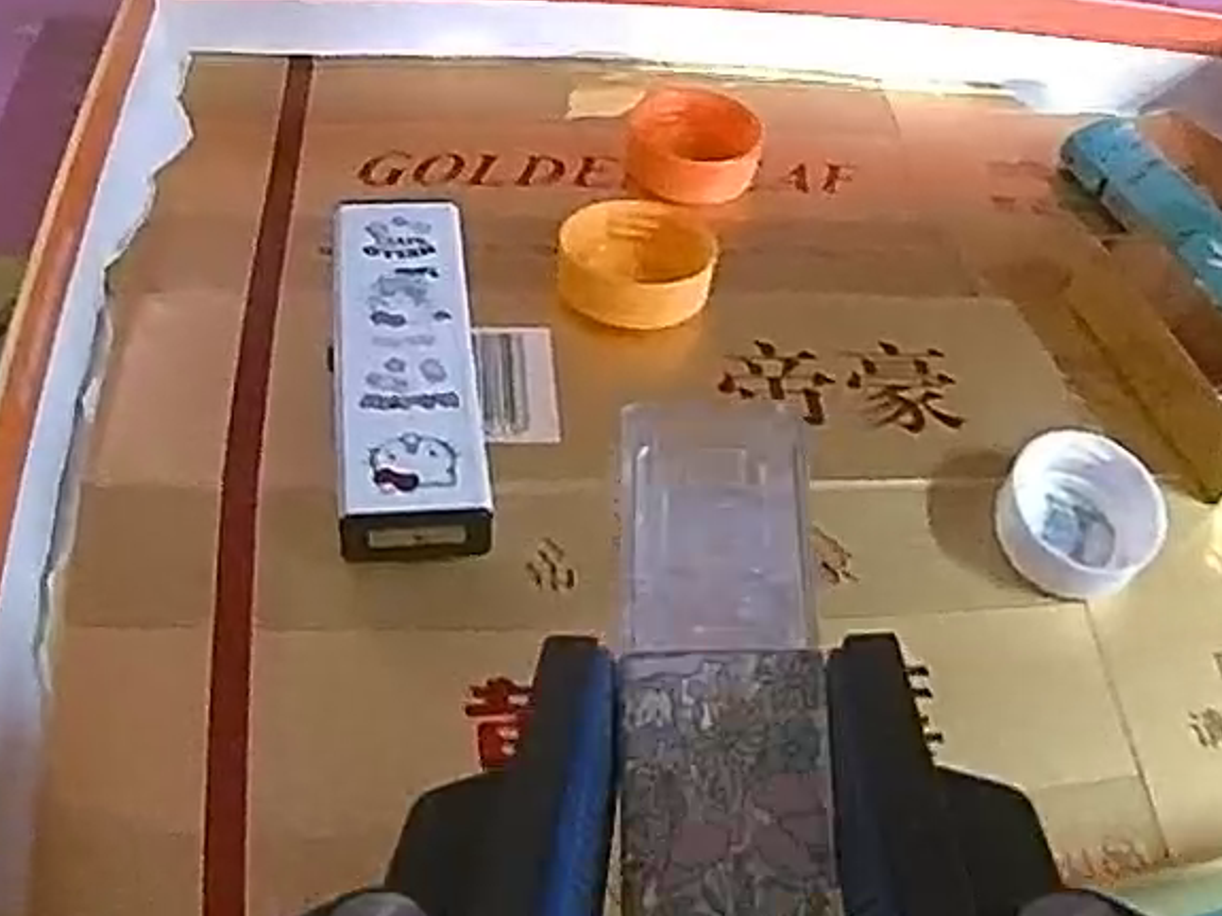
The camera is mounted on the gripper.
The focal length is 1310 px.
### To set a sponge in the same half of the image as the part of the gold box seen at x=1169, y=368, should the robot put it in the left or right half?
right

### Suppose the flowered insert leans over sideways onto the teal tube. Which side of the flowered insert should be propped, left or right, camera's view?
right

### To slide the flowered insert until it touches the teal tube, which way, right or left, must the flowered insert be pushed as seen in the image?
right

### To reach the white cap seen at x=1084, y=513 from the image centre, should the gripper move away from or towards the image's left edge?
away from

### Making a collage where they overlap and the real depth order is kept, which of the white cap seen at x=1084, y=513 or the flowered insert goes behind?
the white cap

